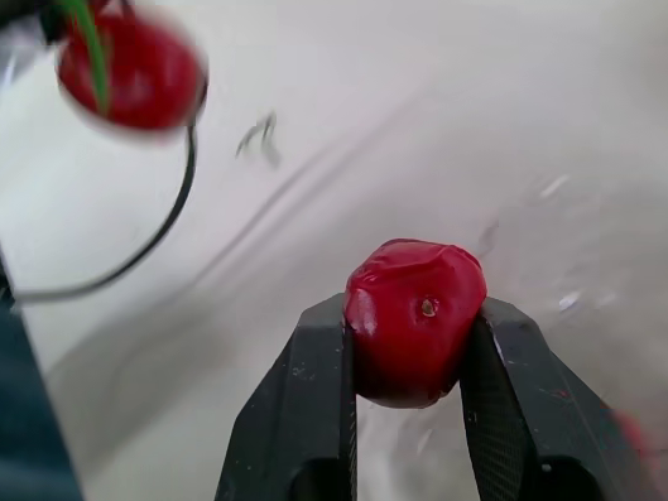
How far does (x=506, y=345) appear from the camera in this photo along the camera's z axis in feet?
0.23

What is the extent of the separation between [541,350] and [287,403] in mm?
37

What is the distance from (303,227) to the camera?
301mm

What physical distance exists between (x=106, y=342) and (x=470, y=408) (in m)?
0.29

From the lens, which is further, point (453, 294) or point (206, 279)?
point (206, 279)

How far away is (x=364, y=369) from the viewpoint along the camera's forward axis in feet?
0.26

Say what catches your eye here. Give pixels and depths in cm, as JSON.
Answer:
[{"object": "single loose cherry", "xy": [414, 319], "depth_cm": 7.6}]

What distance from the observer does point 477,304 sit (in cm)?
8.0

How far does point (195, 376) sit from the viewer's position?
0.28 meters

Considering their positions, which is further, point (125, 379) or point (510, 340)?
point (125, 379)

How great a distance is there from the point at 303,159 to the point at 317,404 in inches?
10.87

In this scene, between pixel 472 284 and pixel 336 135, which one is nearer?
pixel 472 284

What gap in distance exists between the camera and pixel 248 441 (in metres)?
0.06

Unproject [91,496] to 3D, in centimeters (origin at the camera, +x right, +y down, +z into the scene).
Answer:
(-13.0, 13.2, 26.5)

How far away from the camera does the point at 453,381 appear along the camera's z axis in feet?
0.26

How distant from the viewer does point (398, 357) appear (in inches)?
2.98

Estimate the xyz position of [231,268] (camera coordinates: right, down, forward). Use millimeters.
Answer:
(-62, 11, 306)

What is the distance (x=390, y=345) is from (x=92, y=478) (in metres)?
0.26
